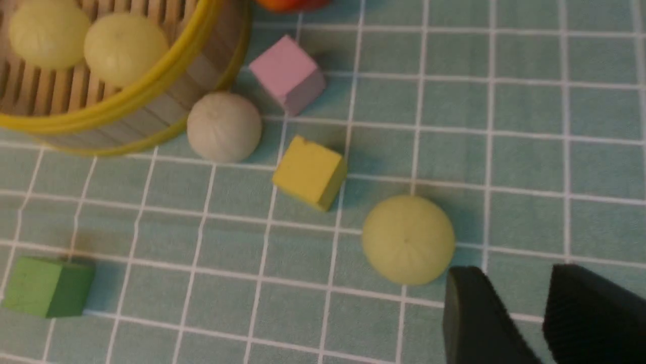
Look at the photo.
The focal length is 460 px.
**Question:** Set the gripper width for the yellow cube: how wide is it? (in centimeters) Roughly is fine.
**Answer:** 4 centimeters.

